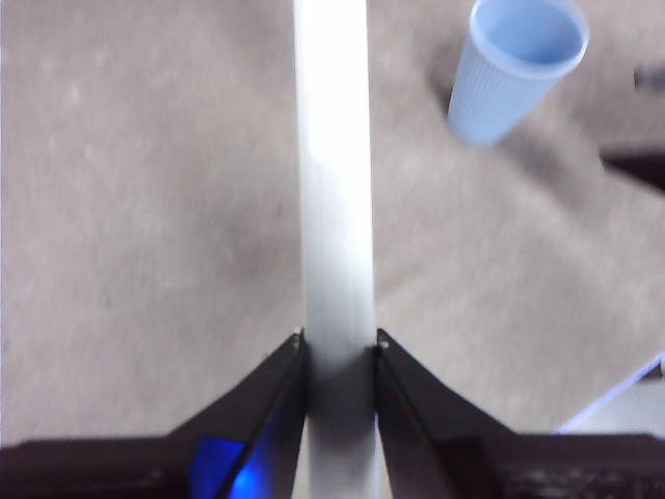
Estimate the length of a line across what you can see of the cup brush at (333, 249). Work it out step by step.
Real span ~ 1.8 cm
Edges: (301, 250), (372, 248)
Apparent span = sqrt((372 - 301)**2 + (250 - 248)**2) = 71 px
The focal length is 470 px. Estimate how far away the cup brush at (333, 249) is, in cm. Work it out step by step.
Distance from the camera = focal length * real span / apparent span = 470 * 1.8 / 71 = 11.9 cm
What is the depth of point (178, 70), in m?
0.437
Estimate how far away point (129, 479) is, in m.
0.052
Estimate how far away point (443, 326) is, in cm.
36.2
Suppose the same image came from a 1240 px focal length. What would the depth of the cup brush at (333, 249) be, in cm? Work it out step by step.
Distance from the camera = focal length * real span / apparent span = 1240 * 1.8 / 71 = 31.4 cm
